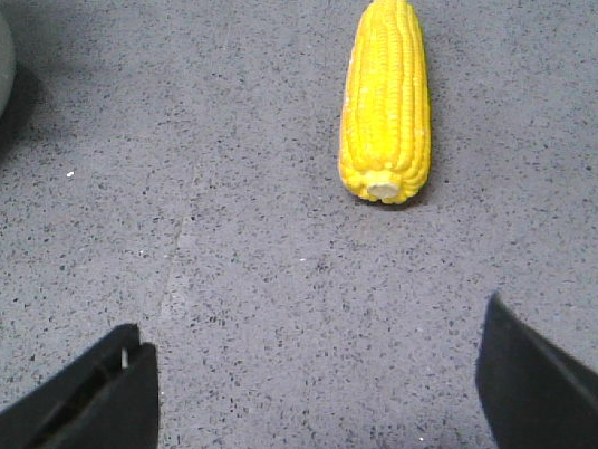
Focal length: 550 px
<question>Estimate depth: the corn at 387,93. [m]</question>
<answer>0.309 m</answer>
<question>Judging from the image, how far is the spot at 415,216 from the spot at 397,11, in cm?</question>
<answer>14.2 cm</answer>
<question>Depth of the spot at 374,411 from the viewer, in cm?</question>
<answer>25.8 cm</answer>
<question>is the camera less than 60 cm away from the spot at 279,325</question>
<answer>Yes</answer>
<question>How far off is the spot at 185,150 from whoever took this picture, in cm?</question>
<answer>35.7 cm</answer>
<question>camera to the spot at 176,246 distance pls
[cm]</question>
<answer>31.6 cm</answer>
